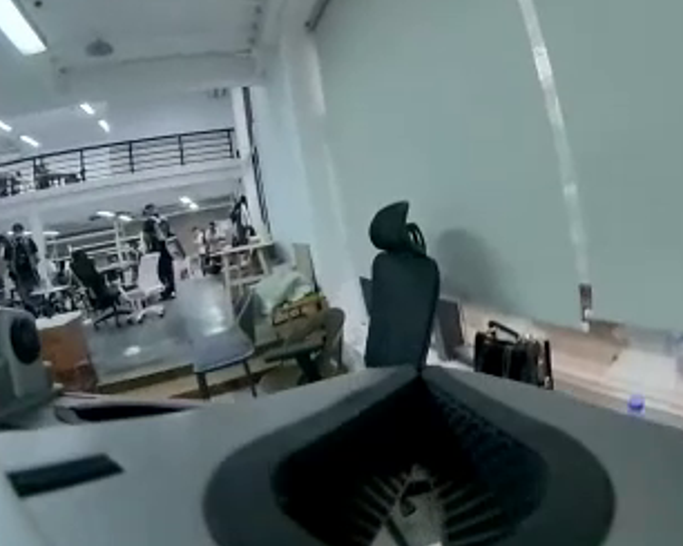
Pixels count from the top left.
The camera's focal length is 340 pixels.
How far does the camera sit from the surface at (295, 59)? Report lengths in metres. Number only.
2.15
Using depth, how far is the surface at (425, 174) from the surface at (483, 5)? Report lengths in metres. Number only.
0.65
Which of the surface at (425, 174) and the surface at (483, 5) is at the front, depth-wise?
surface at (483, 5)
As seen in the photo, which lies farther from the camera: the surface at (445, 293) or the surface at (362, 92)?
surface at (362, 92)
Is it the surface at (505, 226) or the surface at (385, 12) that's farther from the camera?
surface at (385, 12)
